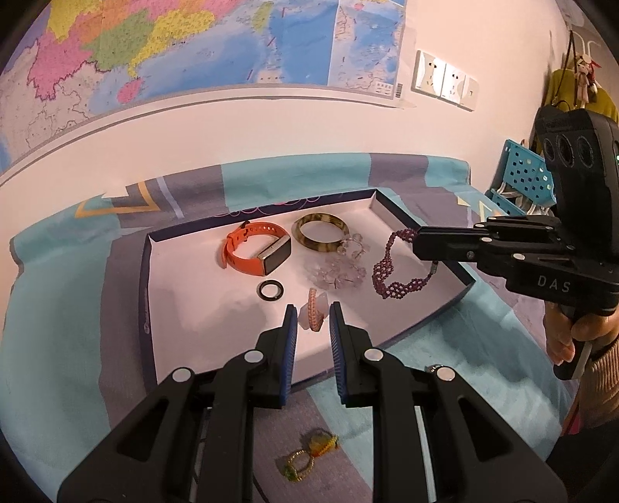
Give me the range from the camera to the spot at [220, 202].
Looks like 32.0 cm.
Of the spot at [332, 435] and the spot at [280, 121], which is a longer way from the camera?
The spot at [280, 121] is the farther one.
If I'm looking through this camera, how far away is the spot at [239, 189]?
Roughly 32.1 cm.
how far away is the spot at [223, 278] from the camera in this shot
21.4 cm, roughly.
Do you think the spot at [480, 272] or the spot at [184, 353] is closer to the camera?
It looks like the spot at [184, 353] is nearer.
